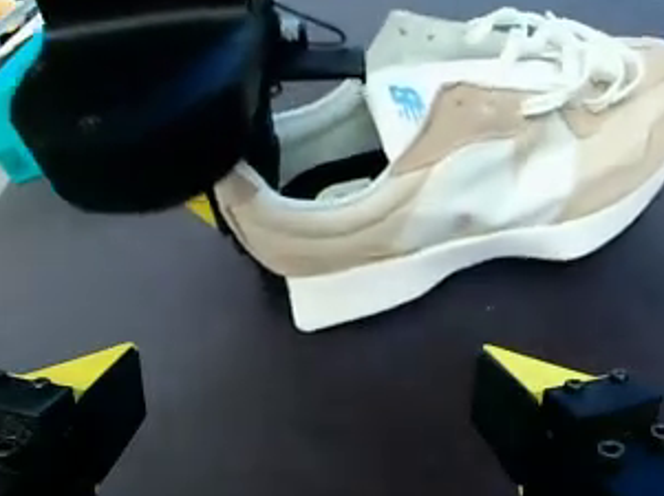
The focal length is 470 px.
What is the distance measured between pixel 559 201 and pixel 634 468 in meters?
0.17

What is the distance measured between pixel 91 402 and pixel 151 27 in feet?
0.31

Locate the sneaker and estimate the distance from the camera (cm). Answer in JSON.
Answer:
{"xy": [493, 168], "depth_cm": 19.3}

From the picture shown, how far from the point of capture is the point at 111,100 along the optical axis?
0.10 metres

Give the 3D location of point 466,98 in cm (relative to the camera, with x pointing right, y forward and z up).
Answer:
(5.5, 17.7, 5.9)

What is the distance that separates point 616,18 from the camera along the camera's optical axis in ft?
1.36

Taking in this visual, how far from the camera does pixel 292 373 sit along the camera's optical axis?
0.913 ft

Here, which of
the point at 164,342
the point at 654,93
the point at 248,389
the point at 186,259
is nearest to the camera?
the point at 654,93

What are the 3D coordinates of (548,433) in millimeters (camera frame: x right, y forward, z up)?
(41, 77, -36)

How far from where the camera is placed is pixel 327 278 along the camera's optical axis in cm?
23.9

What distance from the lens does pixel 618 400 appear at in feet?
0.23

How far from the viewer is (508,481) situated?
0.20 m

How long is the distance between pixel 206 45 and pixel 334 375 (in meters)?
0.21

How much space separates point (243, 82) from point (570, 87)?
157mm

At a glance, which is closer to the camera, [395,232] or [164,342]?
[395,232]

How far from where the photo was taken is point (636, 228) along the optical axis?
263 millimetres

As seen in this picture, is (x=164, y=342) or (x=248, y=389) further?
(x=164, y=342)

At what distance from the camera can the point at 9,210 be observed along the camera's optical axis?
51.9cm
